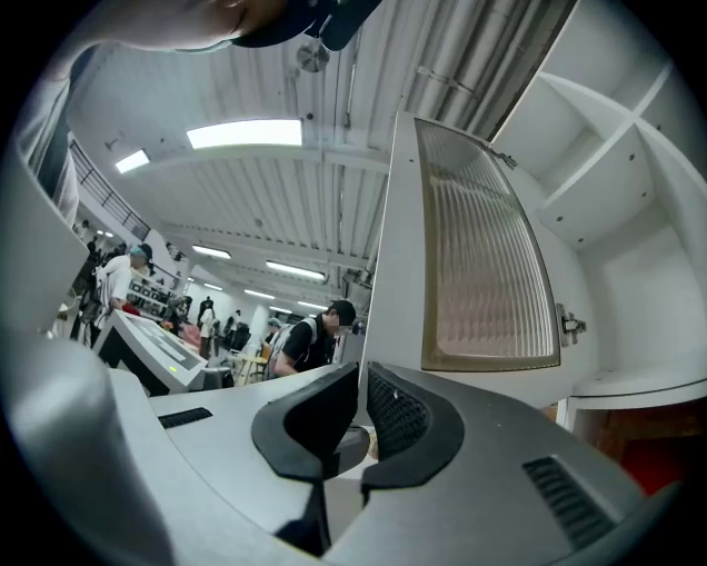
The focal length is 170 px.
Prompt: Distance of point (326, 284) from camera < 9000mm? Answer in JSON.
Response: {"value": true}

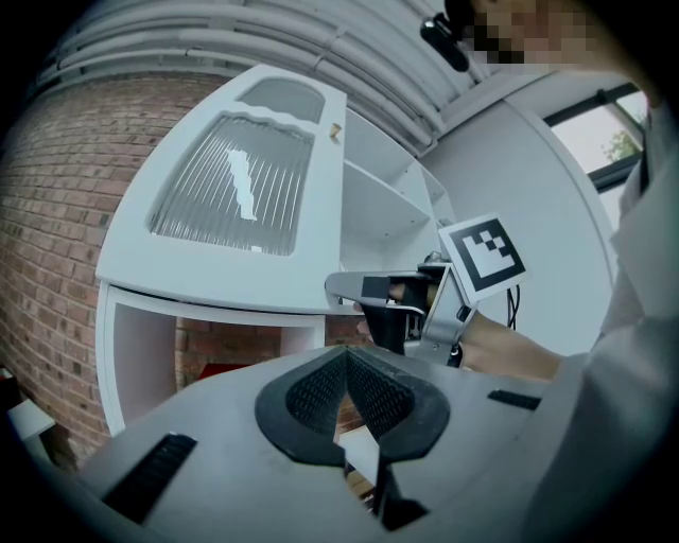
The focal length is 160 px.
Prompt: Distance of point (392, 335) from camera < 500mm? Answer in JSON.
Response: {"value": true}

